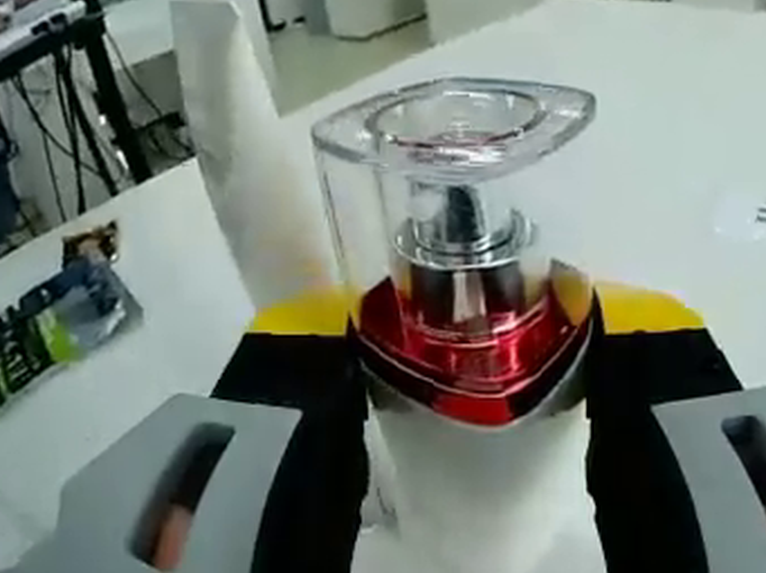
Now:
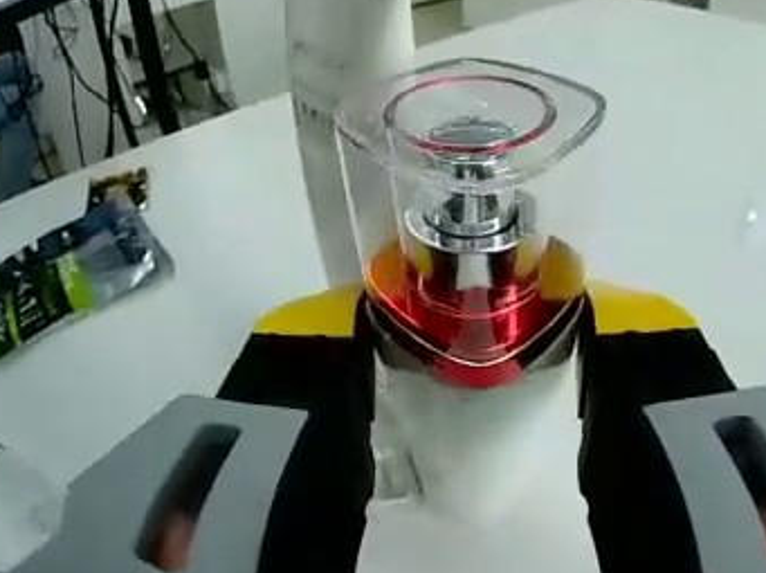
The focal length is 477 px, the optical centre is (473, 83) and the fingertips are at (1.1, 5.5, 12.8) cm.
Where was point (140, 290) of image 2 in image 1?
[115, 339]
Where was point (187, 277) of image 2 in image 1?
[159, 322]
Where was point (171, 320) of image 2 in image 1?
[148, 365]
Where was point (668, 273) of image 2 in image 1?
[657, 272]
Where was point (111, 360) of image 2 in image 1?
[93, 407]
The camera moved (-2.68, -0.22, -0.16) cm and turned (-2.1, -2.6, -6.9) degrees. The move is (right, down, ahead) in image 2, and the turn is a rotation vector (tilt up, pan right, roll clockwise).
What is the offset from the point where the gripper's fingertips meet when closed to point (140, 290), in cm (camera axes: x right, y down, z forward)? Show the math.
Match in image 1: (115, 339)
Lens distortion: too large to triangulate
Estimated depth ≈ 21.3 cm
Right of the camera ≈ -19.9 cm
Down from the camera ≈ 12.4 cm
From the fingertips = (right, down, depth) − fingertips = (-19.9, 12.4, 21.3) − (1.1, 5.5, 12.8) = (-21.0, 6.9, 8.5) cm
Would the fingertips close on that exact spot? no
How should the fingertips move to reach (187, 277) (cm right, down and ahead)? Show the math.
Match in image 1: (159, 322)
Lens distortion: too large to triangulate
Estimated depth ≈ 23.1 cm
Right of the camera ≈ -17.2 cm
Down from the camera ≈ 11.7 cm
From the fingertips = (right, down, depth) − fingertips = (-17.2, 11.7, 23.1) − (1.1, 5.5, 12.8) = (-18.3, 6.2, 10.3) cm
Would the fingertips close on that exact spot? no
